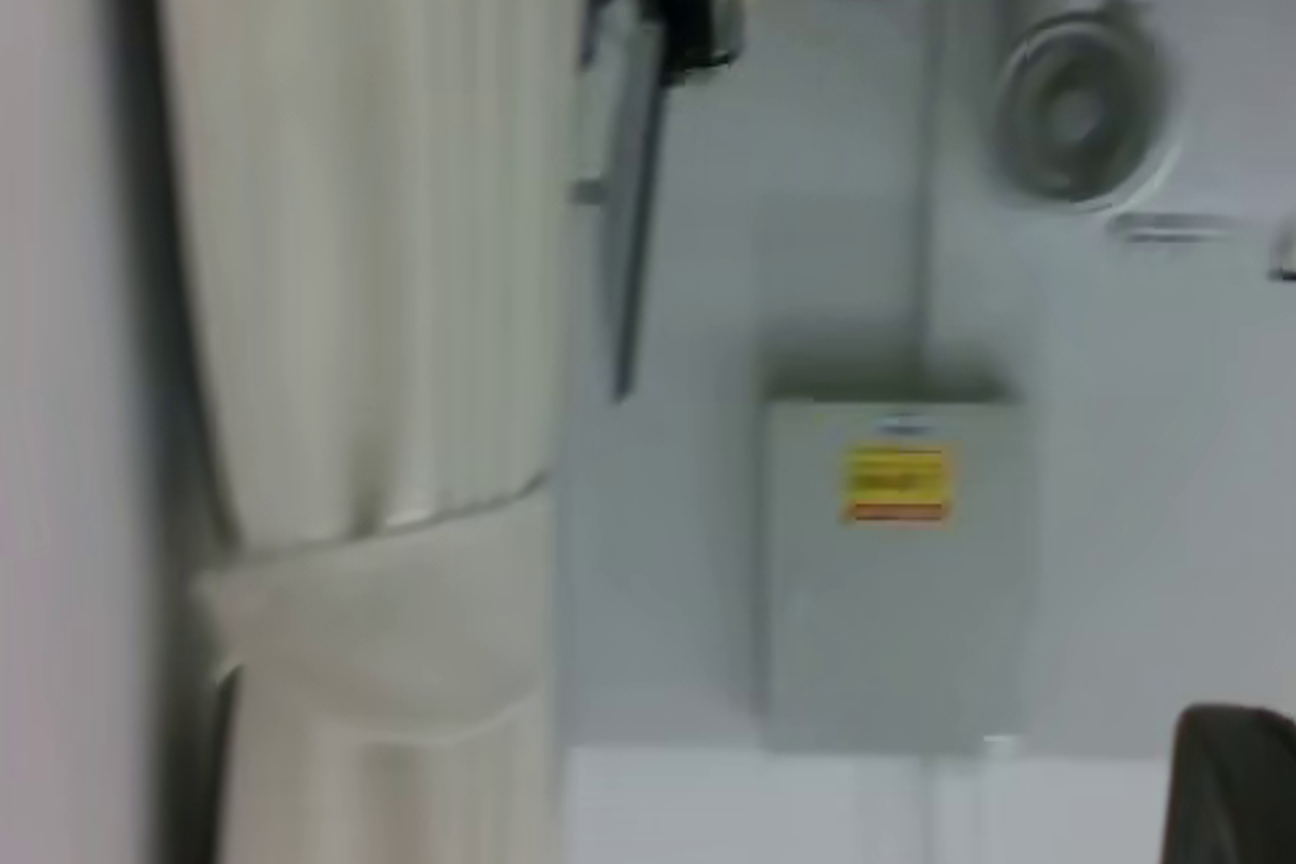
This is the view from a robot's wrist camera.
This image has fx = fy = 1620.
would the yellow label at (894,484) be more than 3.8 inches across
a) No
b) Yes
b
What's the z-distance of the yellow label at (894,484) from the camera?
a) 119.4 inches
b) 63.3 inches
a
